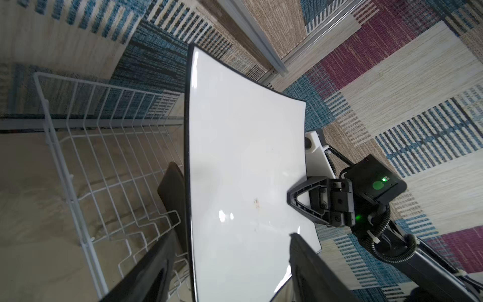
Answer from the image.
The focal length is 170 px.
Query: How much does the wrist need to advance for the fingertips to be even with the rack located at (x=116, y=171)?
Result: Roughly 25.2 centimeters
Query: The rack is on the left or the right of the end effector?
Result: Left
